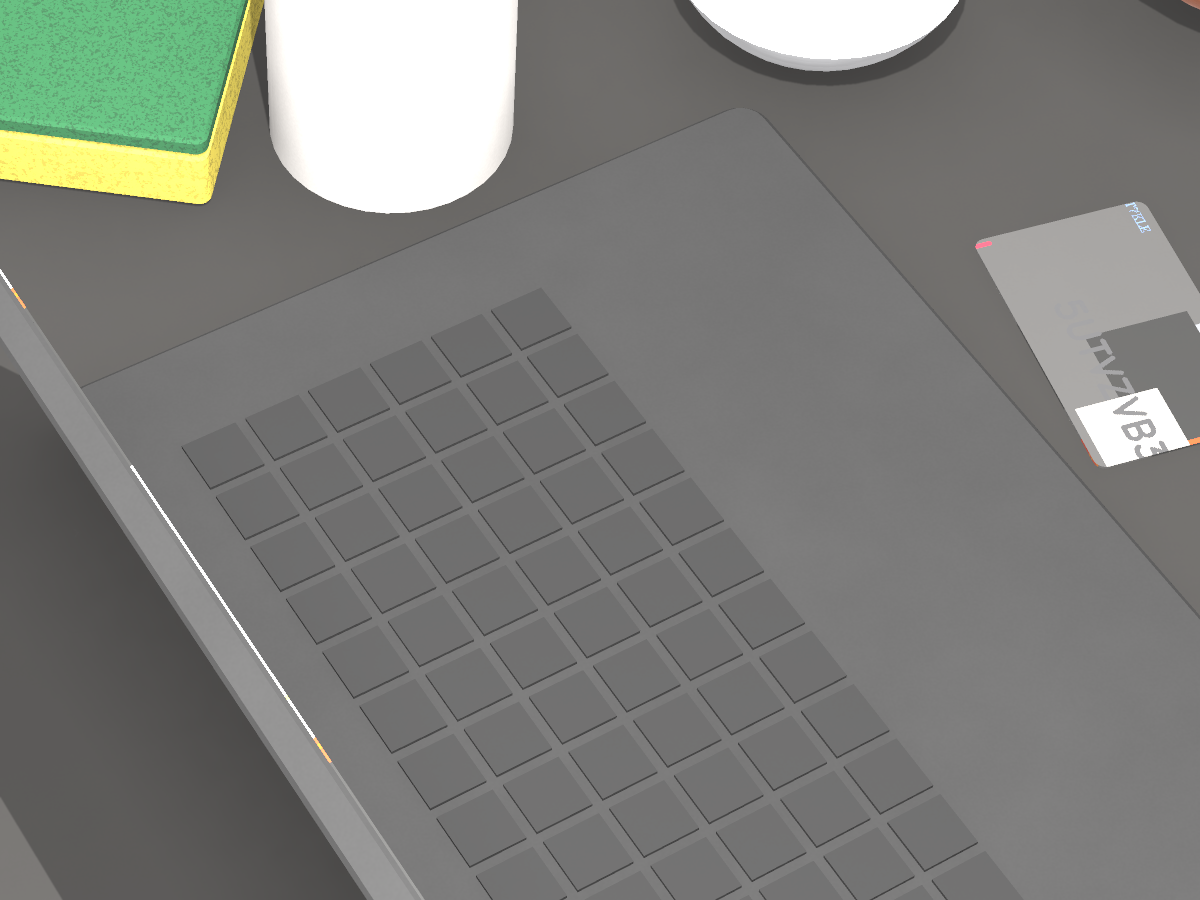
For this image, determine the depth of the surface at (831,884).
[A] 140 cm [B] 85 cm
B

Based on this photo, what's the distance between the card located at (1107,327) and the surface at (1092,142)?
[A] 7 cm [B] 4 cm [C] 2 cm [D] 13 cm
A

Compute the depth of the card located at (1107,327) in camera coordinates.
[A] 98 cm [B] 189 cm
A

Compared with the surface at (1059,715), is the surface at (1007,166) closer to the camera?
[A] No [B] Yes
A

